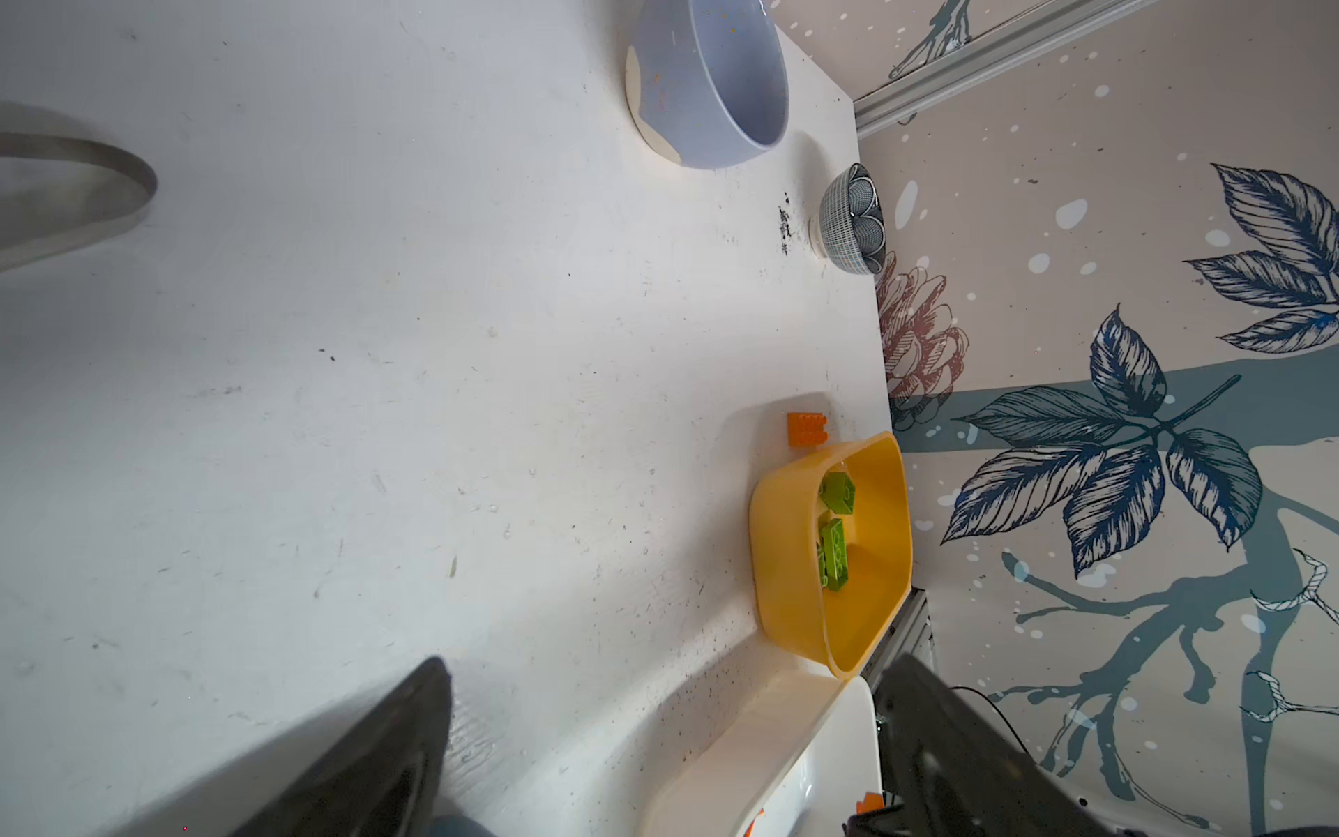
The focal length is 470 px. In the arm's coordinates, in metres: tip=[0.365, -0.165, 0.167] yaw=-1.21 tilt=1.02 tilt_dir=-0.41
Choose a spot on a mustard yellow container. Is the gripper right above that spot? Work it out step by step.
Mustard yellow container: at (802, 614)
Going straight down, the gripper lands at: (382, 592)
Gap right in the picture: about 0.277 m
Gap up in the picture: about -0.046 m
Picture right, in the arm's axes = (cos(yaw), sin(yaw)) = (cos(-1.21), sin(-1.21)) = (0.353, -0.936)
Picture up, in the arm's axes = (-sin(yaw), cos(yaw)) = (0.936, 0.353)
Move = gap right * picture right + gap up * picture up = 0.277 * (0.353, -0.936) + (-0.046) * (0.936, 0.353) = (0.055, -0.276) m
Goal = tip + move = (0.365, -0.165) + (0.055, -0.276) = (0.420, -0.441) m
Length of the move = sqrt(0.055^2 + (-0.276)^2) = 0.281 m
Lined up (within 0.02 m)? 0.281 >= 0.02, so no
